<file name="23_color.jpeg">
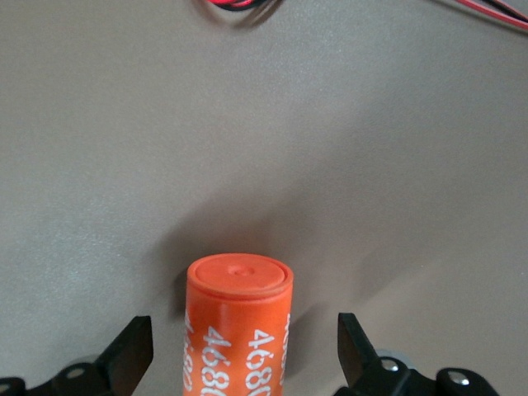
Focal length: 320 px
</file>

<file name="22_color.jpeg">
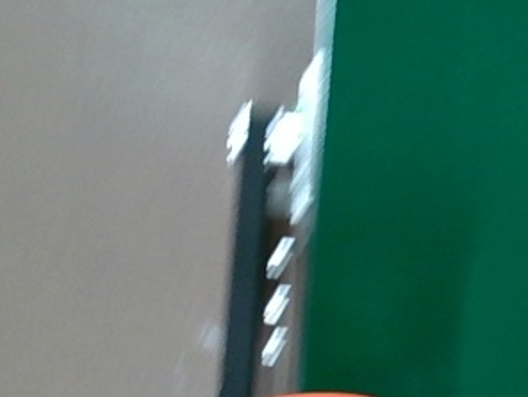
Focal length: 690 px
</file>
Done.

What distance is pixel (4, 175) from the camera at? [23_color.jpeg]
The depth is 145mm.
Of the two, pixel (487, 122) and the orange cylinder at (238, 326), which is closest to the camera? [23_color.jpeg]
Going with the orange cylinder at (238, 326).
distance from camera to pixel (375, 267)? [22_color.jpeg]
Close to 210mm.
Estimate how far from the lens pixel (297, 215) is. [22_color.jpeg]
Around 220mm.
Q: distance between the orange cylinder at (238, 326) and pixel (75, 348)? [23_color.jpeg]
About 99mm, straight-line.
